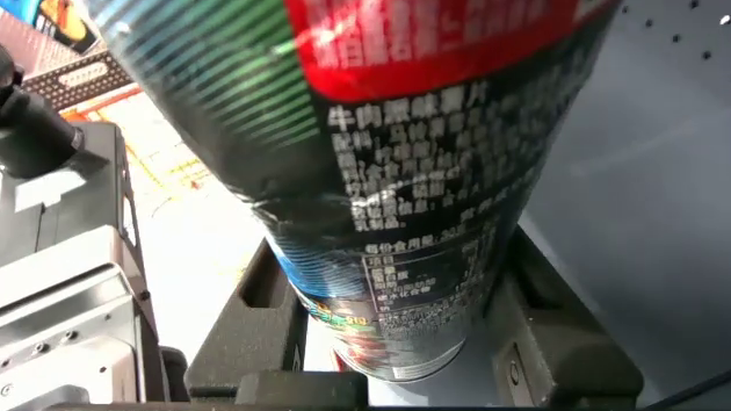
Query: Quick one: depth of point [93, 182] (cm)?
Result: 43.7 cm.
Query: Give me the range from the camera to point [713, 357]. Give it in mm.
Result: It's about 169 mm away.
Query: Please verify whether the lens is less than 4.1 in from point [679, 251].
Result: no
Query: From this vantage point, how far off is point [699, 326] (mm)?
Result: It's about 176 mm away.
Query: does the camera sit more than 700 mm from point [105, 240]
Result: no
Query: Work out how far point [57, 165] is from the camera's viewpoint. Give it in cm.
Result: The camera is 44.3 cm from point [57, 165].
